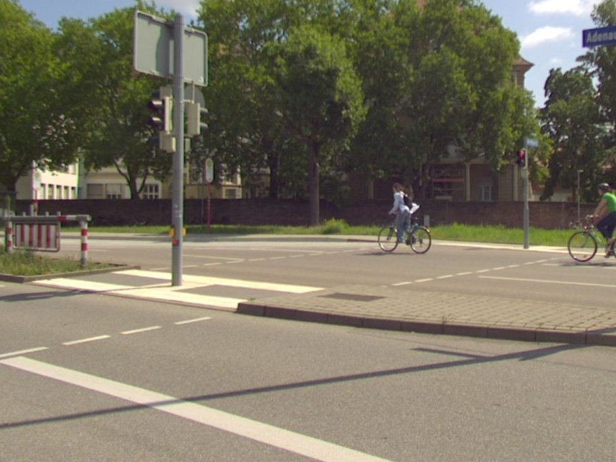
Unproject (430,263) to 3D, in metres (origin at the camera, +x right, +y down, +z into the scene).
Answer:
(2.92, 0.76, 16.36)

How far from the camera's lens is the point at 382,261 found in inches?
677

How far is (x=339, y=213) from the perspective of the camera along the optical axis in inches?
2103

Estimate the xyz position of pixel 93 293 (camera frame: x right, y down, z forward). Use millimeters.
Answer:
(-3495, 991, 11926)

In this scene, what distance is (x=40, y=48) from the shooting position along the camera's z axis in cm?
5611

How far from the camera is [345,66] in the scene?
33611 millimetres

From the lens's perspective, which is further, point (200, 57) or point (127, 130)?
point (127, 130)

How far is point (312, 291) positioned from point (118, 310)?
2.96 meters

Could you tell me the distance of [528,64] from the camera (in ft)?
213

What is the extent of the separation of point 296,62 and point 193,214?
2222 cm

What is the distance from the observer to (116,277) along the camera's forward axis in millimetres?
14169

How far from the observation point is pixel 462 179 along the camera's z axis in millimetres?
65526

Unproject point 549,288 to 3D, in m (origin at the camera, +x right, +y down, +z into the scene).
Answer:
(4.02, 0.93, 11.33)

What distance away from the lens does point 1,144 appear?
62.0m

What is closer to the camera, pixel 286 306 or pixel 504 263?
pixel 286 306

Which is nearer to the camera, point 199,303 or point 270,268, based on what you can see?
point 199,303

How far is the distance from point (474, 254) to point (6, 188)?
50.3 m

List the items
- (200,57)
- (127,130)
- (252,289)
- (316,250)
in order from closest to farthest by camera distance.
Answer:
(252,289) < (200,57) < (316,250) < (127,130)

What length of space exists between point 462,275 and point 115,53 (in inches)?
2063

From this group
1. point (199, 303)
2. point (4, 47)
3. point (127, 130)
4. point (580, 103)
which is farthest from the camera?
point (580, 103)

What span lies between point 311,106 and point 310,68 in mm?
1722

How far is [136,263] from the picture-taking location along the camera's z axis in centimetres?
1759

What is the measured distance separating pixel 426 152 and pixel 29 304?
1523 inches
